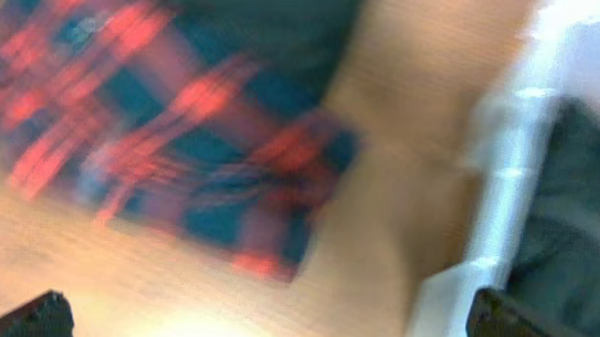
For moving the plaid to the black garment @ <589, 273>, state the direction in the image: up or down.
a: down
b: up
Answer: a
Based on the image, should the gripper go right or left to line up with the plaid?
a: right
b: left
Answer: b
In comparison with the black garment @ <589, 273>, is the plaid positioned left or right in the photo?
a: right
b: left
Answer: b
